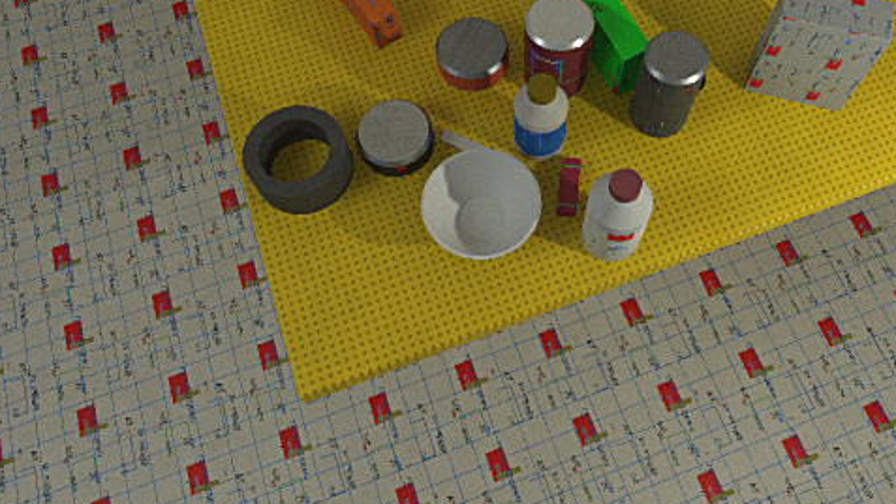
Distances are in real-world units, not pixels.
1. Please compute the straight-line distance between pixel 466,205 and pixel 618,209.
193 mm
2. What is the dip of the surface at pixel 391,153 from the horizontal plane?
3 degrees
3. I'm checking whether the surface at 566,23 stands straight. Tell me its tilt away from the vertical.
90 degrees
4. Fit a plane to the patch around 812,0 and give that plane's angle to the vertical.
90 degrees
